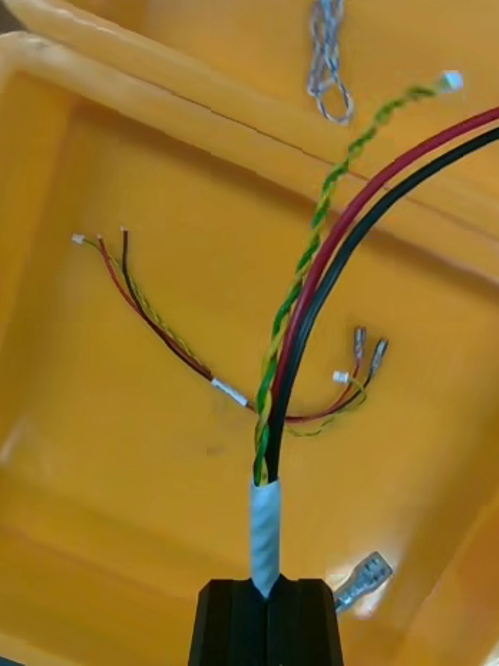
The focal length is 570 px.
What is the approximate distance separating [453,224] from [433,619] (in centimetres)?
25.0

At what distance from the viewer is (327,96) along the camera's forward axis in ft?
0.902

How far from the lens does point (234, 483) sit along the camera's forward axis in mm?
342

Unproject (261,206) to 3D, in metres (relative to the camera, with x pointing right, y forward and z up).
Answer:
(0.006, 0.293, 0.066)

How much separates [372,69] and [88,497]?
0.964ft

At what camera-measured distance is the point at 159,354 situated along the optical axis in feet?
1.059

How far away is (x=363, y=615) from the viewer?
360 millimetres

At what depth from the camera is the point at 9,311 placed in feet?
1.062

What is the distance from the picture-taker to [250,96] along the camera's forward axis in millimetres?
221

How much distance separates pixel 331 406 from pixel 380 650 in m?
0.176

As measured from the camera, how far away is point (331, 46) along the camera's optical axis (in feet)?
0.881

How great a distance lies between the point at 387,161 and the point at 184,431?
19.3cm

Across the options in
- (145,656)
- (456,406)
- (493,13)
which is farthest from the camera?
(145,656)

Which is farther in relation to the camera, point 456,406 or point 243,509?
point 243,509

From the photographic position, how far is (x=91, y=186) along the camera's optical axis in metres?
0.300

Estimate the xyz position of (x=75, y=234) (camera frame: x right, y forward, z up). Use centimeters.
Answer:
(-9.4, 30.8, 5.4)

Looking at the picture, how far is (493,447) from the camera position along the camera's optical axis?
318mm

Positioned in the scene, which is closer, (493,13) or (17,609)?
(493,13)

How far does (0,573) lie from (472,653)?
273 mm

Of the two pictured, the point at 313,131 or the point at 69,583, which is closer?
the point at 313,131

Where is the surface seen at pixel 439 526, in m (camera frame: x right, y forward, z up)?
(0.114, 0.336, -0.116)

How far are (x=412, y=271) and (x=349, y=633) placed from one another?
0.784ft

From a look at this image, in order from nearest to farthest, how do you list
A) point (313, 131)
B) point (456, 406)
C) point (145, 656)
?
1. point (313, 131)
2. point (456, 406)
3. point (145, 656)
